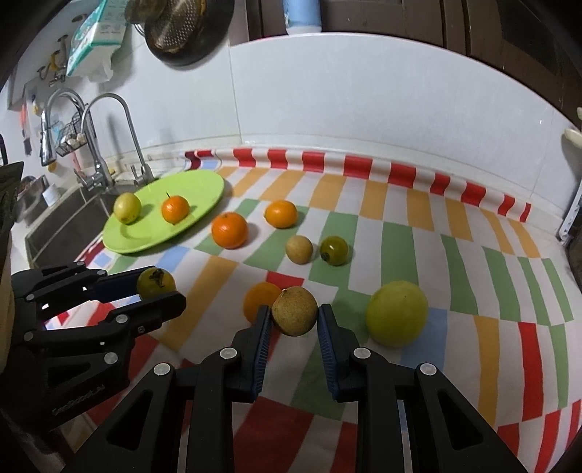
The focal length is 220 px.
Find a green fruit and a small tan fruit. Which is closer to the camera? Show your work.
Green fruit: pixel (397, 312), depth ≈ 13.4 cm
Small tan fruit: pixel (294, 311), depth ≈ 11.2 cm
Compare the depths: 11.2 < 13.4
Closer to the camera: small tan fruit
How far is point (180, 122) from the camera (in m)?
0.402
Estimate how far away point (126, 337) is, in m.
0.083
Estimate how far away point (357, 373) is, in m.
0.072
